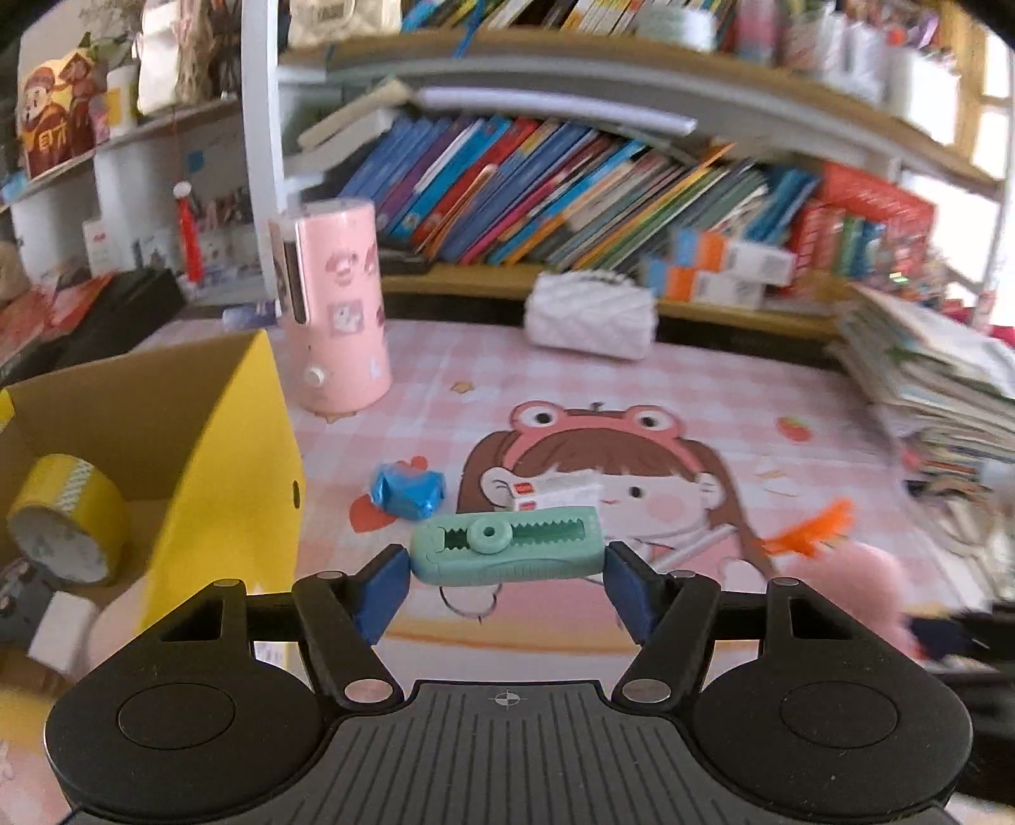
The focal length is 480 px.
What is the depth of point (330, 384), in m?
0.35
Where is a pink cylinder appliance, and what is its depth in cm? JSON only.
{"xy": [333, 304], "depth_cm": 31.3}
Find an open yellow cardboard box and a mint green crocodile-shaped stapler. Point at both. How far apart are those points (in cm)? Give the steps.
Open yellow cardboard box: pixel (222, 457), depth ≈ 16.7 cm
Mint green crocodile-shaped stapler: pixel (507, 551), depth ≈ 13.6 cm
Difference across the image ≈ 11.9 cm
Depth difference = 16.7 − 13.6 = 3.1 cm
Distance = √(difference across the image² + depth difference²) = √(11.9² + 3.1²) = 12.3 cm
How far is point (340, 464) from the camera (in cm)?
32.2
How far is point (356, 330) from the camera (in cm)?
33.6
